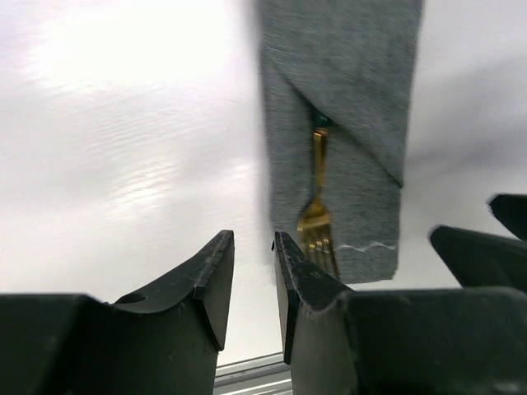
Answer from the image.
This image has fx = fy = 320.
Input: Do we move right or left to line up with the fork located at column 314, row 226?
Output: right
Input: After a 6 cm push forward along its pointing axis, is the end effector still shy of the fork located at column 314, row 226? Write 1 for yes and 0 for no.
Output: 0
